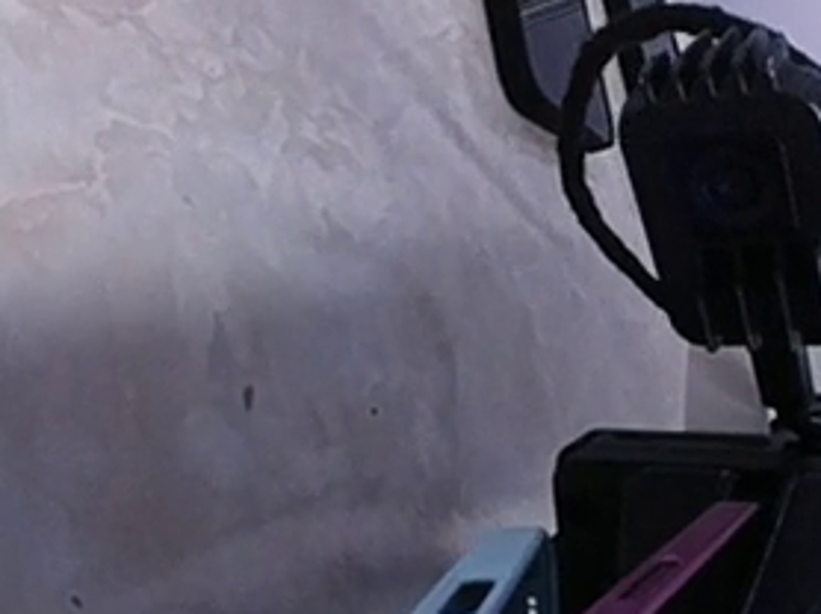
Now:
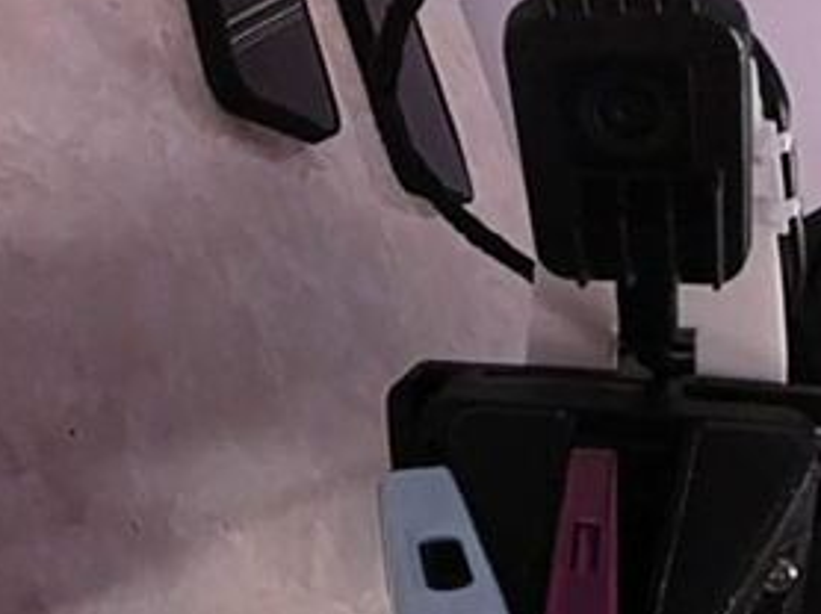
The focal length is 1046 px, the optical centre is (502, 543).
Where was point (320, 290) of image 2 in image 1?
[587, 300]
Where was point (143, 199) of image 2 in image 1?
[443, 188]
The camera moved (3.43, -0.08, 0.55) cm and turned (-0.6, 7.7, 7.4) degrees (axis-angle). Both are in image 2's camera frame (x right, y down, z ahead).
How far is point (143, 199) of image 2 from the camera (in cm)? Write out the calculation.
In image 1: (443, 188)
Lens distortion: too large to triangulate
Depth by eye: about 27.4 cm
